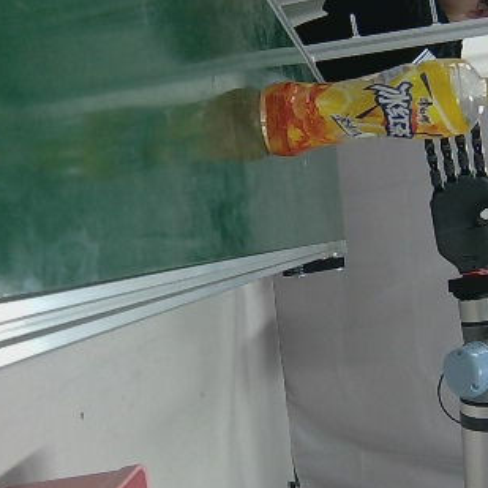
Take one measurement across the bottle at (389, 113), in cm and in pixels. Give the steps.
Physical size ≈ 5.7 cm
Edge pixels: (384, 72), (392, 136)
Apparent size = √((392 - 384)² + (136 - 72)²) = 64 px
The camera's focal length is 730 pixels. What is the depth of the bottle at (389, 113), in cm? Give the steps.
Distance from the camera = focal length · physical size / apparent size = 730 · 5.7 / 64 = 65.0 cm
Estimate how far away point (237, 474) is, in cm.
118.1
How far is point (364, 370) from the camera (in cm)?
159.9
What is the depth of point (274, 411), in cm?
150.9
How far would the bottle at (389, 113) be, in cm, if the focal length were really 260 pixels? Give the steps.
Distance from the camera = focal length · physical size / apparent size = 260 · 5.7 / 64 = 23.2 cm
